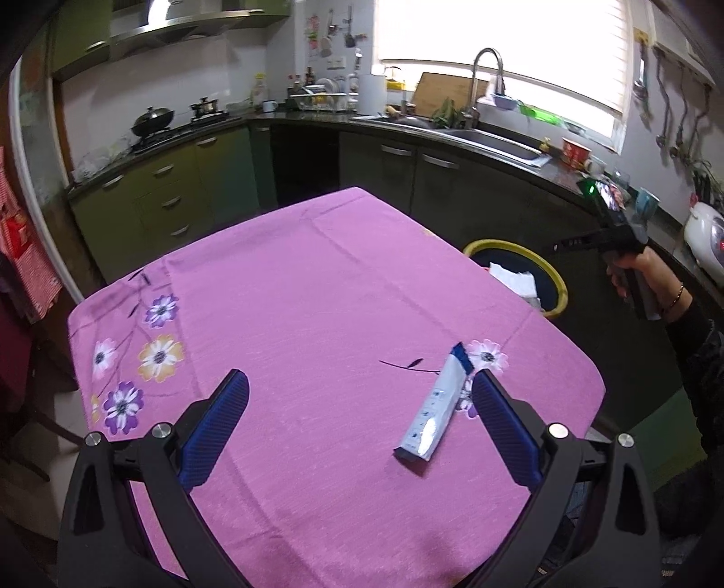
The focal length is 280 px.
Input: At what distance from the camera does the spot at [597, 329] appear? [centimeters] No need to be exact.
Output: 66 cm
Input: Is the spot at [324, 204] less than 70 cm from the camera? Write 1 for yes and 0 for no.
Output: 1
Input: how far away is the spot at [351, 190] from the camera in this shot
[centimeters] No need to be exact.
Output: 55 cm
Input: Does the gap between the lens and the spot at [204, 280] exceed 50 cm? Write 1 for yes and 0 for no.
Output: 0
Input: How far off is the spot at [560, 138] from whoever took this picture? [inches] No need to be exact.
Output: 33 in
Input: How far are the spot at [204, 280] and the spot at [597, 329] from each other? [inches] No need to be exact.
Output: 42 in
